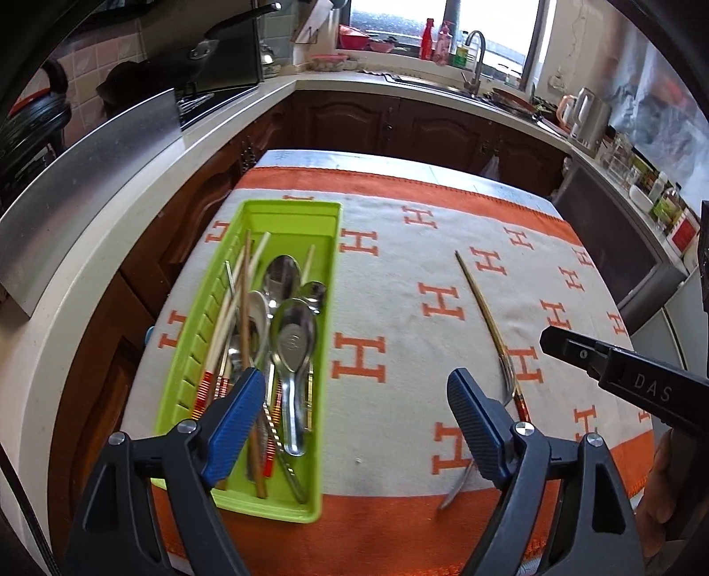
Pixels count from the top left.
Distance of the surface at (161, 247) from the lens (cm)?
Estimated at 29.3 cm.
What's the as-the-crow-flies distance from the surface at (161, 247) to the surface at (332, 460) (cm)?
About 32.6 cm, straight-line.
Tell me the distance from the camera to the surface at (257, 309). Answer in cm.
That's 22.1 cm.
I'd like the distance from the camera to the surface at (332, 460). Answer in cm.
Roughly 18.1 cm.
What distance separates the surface at (563, 352) from the camera (cm)?
12.7 cm.
